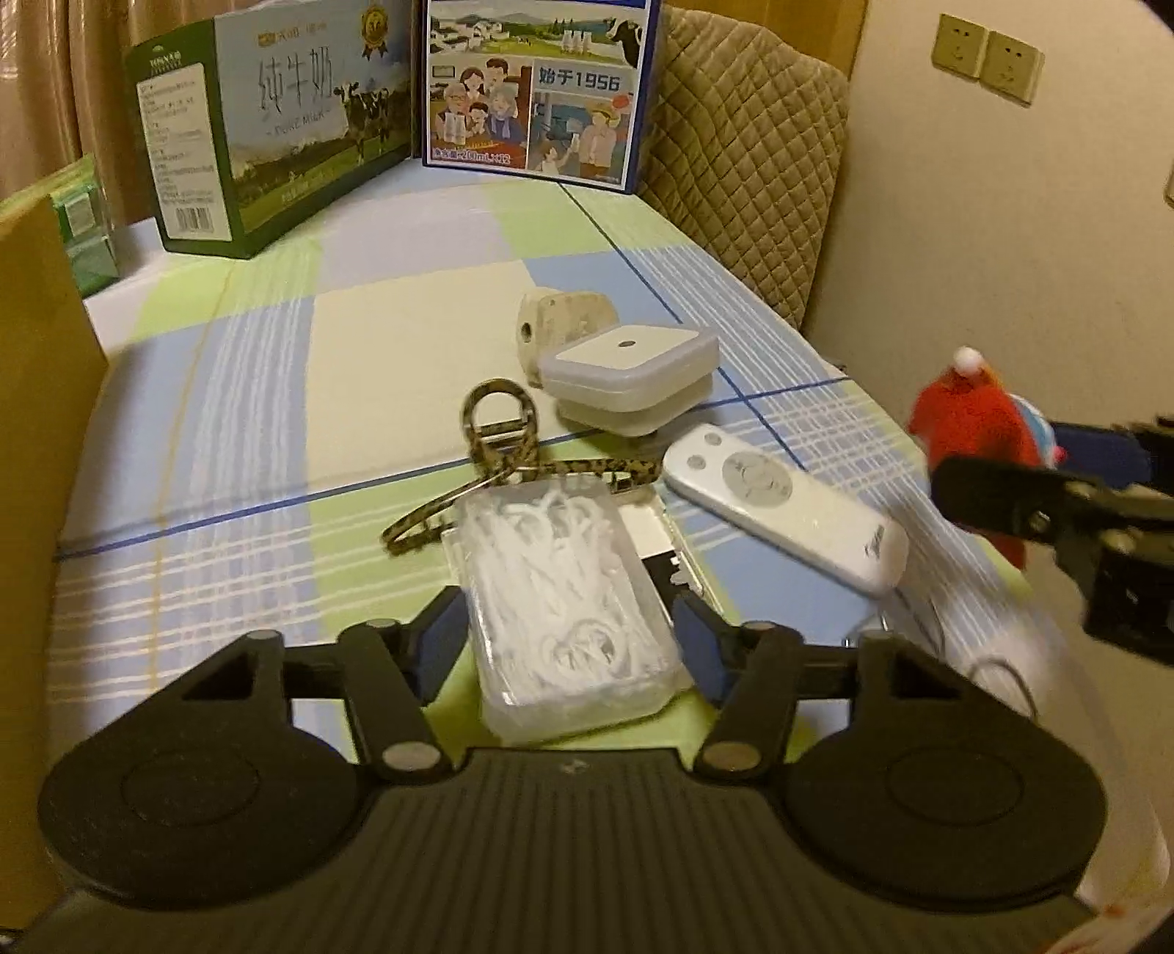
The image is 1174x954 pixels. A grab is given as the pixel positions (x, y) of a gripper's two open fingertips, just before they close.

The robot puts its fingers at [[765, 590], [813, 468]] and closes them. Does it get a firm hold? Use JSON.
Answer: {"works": true}

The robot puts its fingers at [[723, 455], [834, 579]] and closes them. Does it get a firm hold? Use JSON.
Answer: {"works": false, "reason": "too_narrow"}

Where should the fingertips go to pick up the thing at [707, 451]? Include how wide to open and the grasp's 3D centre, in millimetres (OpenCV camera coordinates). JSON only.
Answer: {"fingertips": [[745, 576], [803, 463]], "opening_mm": 77, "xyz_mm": [89, 21, 227]}

